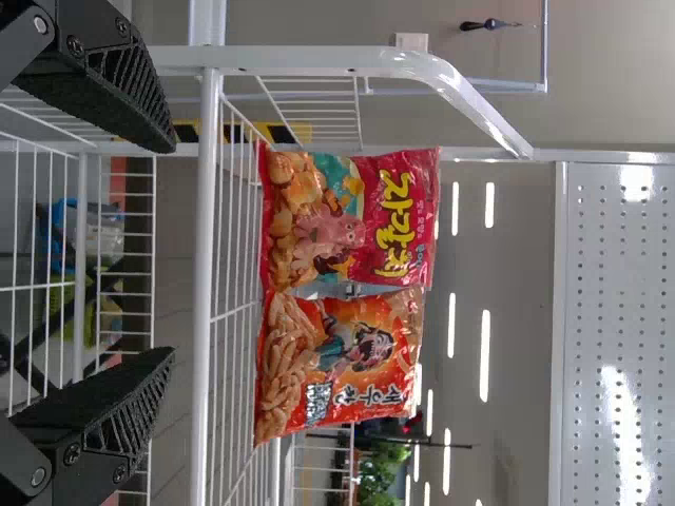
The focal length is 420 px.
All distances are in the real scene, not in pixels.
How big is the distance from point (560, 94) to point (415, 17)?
598 millimetres

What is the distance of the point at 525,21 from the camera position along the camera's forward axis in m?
1.49

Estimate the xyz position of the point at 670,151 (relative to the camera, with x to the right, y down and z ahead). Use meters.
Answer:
(1.162, -0.341, 1.428)

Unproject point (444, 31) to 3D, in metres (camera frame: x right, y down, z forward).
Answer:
(0.397, -0.803, 1.513)

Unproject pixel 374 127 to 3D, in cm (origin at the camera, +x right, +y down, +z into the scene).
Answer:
(14.2, -45.2, 153.4)

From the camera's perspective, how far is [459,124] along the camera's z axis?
4.931 feet

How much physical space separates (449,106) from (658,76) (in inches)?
28.56

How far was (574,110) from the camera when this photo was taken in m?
1.46

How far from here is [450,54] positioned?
1508 millimetres

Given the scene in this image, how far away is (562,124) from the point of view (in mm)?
1467

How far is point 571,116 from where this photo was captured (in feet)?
4.80

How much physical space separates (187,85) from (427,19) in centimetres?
95.3

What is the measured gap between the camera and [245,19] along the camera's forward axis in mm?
1590

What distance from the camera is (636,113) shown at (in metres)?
1.44

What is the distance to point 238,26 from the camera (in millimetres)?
1592
